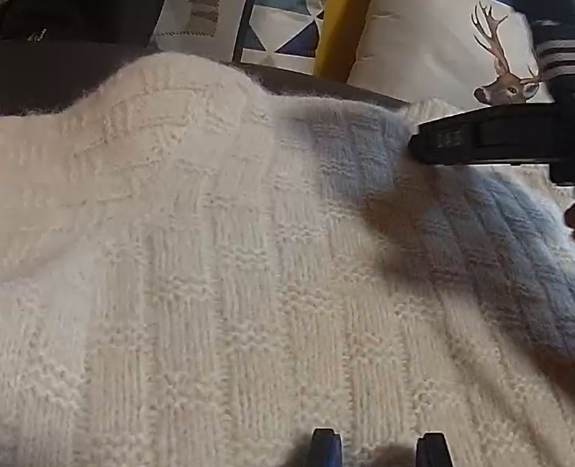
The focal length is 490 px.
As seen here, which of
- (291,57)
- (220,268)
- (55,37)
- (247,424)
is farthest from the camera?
(291,57)

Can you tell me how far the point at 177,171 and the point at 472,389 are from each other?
0.134 m

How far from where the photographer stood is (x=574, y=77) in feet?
0.435

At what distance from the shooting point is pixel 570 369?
0.148 m

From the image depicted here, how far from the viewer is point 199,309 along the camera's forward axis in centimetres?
14.6

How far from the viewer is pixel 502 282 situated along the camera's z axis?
17.4cm

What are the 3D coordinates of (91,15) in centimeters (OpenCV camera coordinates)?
(-27.3, -30.1, 57.4)

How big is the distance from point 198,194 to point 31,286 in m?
0.074

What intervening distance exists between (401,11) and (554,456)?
0.732 meters

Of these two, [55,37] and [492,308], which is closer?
[492,308]

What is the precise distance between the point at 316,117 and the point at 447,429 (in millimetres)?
180

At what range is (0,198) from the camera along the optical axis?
0.162 meters

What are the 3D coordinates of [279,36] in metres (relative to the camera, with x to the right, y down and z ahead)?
(-0.022, -0.300, 0.696)

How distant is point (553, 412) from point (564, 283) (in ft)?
0.220

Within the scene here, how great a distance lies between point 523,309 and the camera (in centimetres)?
16.3

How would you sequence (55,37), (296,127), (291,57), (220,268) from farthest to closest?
(291,57) > (55,37) > (296,127) > (220,268)

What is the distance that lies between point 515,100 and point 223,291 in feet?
2.385

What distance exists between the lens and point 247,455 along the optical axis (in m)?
0.113

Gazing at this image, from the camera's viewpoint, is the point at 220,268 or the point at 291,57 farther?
the point at 291,57

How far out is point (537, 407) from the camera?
13.1 centimetres

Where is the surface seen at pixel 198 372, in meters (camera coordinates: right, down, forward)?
(-0.025, 0.037, 0.129)

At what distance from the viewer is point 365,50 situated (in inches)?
29.25

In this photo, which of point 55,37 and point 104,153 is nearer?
point 104,153
